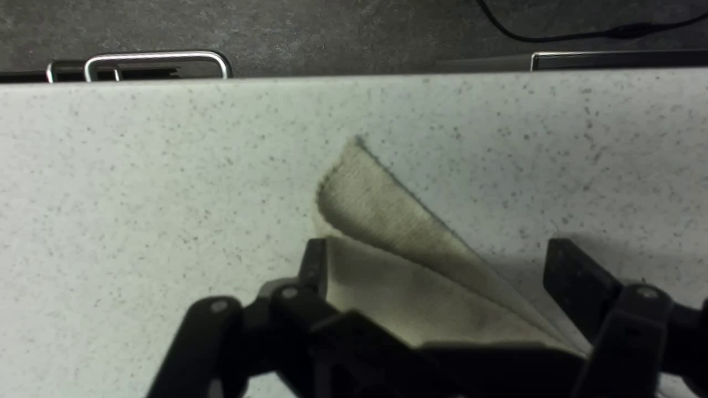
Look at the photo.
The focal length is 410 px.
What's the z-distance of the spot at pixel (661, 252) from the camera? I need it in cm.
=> It's 16.6 centimeters away.
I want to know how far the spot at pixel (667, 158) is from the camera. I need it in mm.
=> The spot at pixel (667, 158) sits about 155 millimeters away.
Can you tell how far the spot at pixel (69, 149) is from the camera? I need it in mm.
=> Estimated at 187 millimeters.
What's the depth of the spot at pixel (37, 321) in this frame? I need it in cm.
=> About 22.2 centimeters from the camera.
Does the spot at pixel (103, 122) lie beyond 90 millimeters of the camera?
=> yes
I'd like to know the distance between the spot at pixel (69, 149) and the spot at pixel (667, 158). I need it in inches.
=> Straight line: 9.9 inches.
